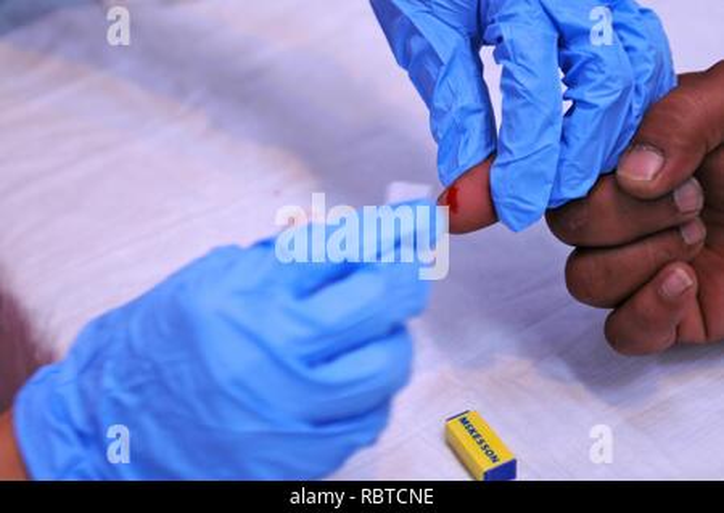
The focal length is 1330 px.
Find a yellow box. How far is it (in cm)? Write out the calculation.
Position in the image: (480, 447)
Edge pixels: (451, 417), (509, 480)
Size in the image = sqrt((509 - 451)**2 + (480 - 417)**2) = 86 px
Actual size ~ 3.0 cm
Depth = focal length * actual size / size in the image = 1330 * 3.0 / 86 = 46.4 cm
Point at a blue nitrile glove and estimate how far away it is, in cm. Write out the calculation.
Position in the image: (229, 372)
Edge pixels: (16, 433), (422, 307)
Size in the image = sqrt((422 - 16)**2 + (433 - 307)**2) = 425 px
Actual size ~ 12.7 cm
Depth = focal length * actual size / size in the image = 1330 * 12.7 / 425 = 39.7 cm
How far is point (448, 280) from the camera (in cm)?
52.9
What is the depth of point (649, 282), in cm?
47.9
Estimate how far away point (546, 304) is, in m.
0.52
